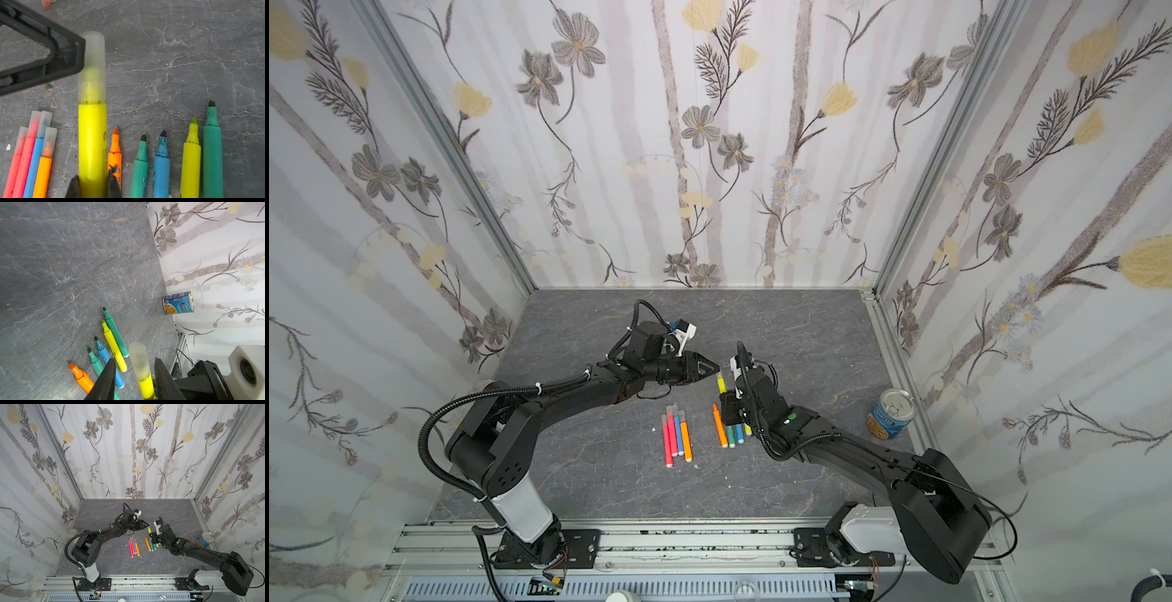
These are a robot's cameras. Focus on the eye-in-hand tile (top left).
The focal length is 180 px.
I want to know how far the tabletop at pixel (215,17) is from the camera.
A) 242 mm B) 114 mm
A
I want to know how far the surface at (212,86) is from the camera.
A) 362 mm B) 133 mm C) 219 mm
C
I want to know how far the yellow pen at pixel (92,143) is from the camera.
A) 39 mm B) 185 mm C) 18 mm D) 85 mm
D
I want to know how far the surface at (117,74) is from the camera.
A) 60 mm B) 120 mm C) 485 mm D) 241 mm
D
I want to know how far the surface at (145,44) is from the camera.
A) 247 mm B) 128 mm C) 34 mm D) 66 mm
A
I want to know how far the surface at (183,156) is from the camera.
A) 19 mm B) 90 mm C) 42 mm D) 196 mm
D
